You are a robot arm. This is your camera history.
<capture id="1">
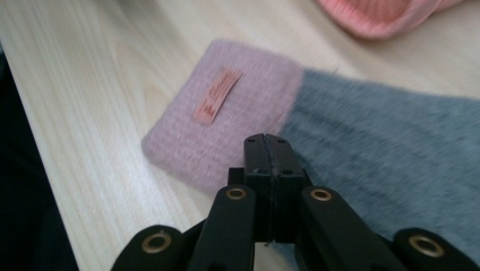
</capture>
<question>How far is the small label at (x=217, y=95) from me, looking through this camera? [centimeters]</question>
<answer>Roughly 14.0 cm.</answer>
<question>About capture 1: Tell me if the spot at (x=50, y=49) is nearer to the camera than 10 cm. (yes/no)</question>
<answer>No.</answer>
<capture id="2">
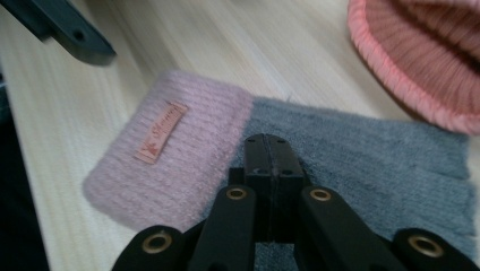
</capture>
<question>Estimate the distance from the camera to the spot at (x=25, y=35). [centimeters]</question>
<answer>Roughly 17.3 cm.</answer>
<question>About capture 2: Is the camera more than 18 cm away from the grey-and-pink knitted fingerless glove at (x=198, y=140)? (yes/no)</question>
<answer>No.</answer>
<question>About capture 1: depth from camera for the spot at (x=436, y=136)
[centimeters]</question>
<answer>Roughly 12.1 cm.</answer>
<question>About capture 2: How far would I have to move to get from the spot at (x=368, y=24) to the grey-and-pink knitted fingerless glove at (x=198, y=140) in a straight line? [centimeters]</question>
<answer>Roughly 11.0 cm.</answer>
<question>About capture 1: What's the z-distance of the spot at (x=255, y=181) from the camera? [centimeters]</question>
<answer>Roughly 7.3 cm.</answer>
